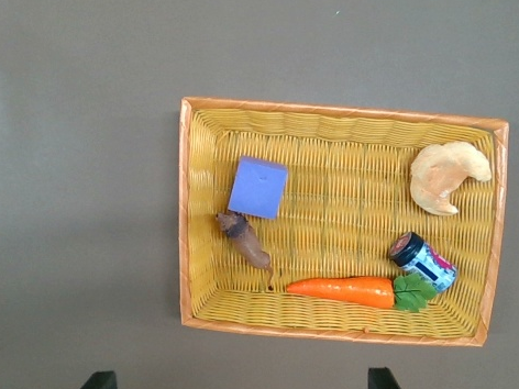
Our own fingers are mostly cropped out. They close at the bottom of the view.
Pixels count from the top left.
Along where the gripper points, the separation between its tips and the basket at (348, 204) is 41 centimetres.
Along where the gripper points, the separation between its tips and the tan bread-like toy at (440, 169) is 36 centimetres.
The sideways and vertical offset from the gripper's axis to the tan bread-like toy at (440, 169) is 22 centimetres to the right and 8 centimetres up.
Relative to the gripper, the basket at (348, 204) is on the right.
